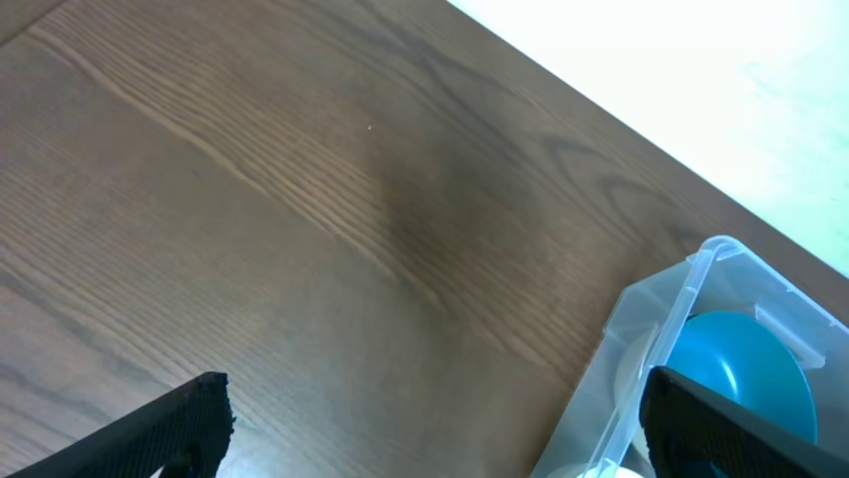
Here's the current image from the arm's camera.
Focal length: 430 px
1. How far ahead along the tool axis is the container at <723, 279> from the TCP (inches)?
11.0 in
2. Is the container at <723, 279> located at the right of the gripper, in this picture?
yes
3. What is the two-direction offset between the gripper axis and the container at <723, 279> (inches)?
11.1 in right, 5.5 in down
